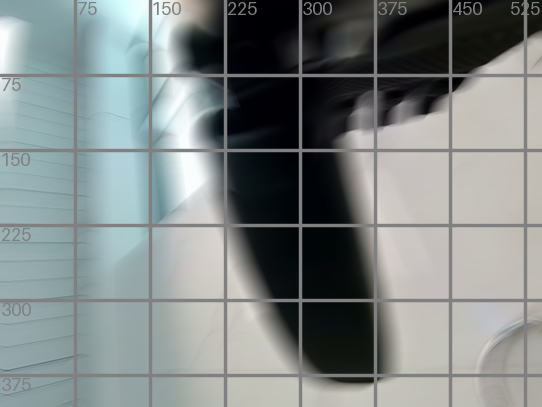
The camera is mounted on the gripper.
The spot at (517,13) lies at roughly 4 cm from the camera.
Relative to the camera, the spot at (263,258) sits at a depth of 6 cm.
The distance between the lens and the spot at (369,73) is 6 cm.
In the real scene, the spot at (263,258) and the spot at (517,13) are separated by 7 cm, point to point.
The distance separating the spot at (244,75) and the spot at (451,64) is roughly 5 cm.
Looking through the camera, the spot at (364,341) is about 6 cm away.
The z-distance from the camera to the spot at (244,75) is 5 cm.
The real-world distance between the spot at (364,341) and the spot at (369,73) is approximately 7 cm.
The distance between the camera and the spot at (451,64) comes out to 6 cm.
